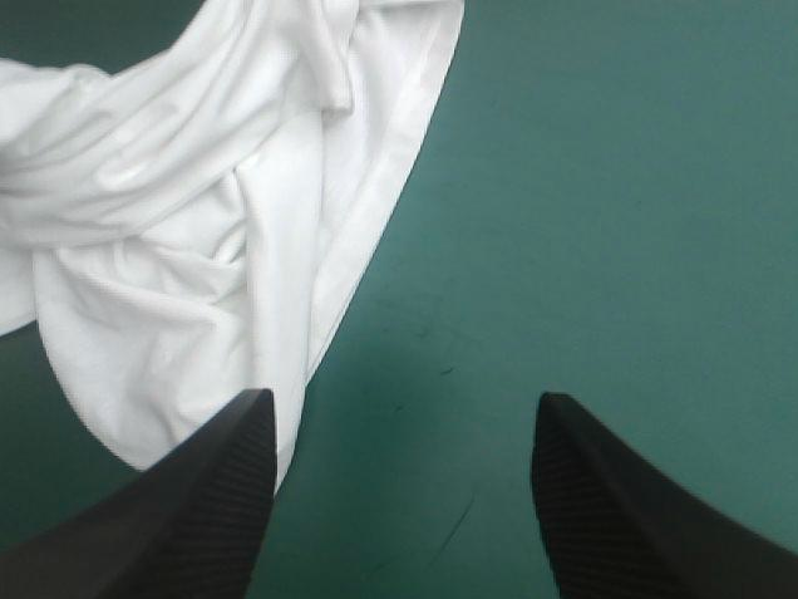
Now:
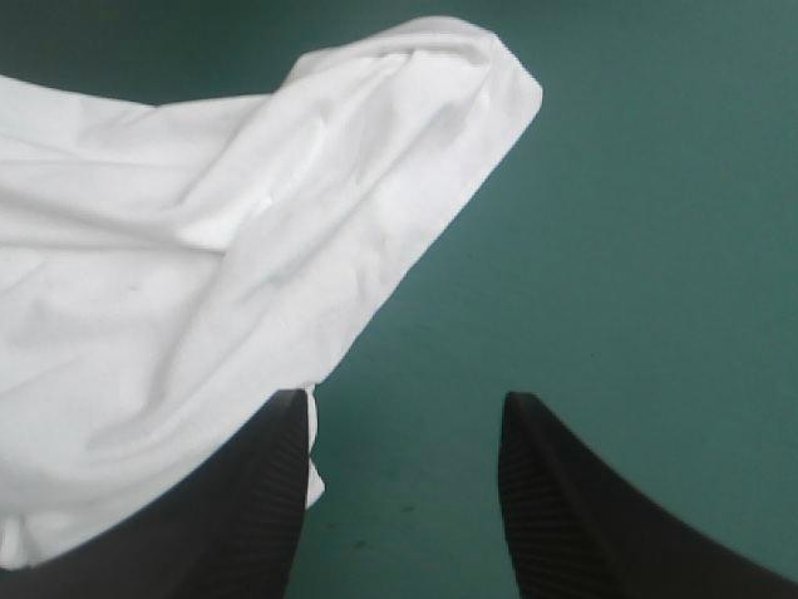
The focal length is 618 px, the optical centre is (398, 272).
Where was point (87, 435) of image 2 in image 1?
[102, 300]
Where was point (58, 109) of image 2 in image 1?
out of view
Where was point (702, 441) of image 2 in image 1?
[780, 282]
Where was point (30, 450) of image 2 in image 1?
[45, 318]
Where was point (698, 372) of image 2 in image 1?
[773, 206]
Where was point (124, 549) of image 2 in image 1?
on the gripper
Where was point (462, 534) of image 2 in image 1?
[509, 390]
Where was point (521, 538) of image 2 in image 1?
on the gripper
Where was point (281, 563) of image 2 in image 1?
on the gripper
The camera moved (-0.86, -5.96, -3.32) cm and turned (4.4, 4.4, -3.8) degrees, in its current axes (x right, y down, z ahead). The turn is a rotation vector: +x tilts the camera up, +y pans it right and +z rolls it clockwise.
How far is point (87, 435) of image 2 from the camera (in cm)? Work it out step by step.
Match in image 1: (102, 300)
Lens distortion: small
Corrected for the turn = (102, 300) rotated by (-4.4, -4.4, 3.8) degrees = (37, 328)
Shift in y = 328 - 435 = -107 px
Pixels from centre = 328 - 272 = 56 px
Depth = (focal length * move down - pixels from centre * move ahead) / shift = (618 * (-5.96) - 56 * (-3.32)) / (-107) = (-3683.28 - (-185.92)) / (-107) = -3497.36 / (-107) = 32.7 cm
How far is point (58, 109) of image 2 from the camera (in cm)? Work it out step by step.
Match in image 1: out of view, so can't triangulate
Depth by eye: about 36.7 cm
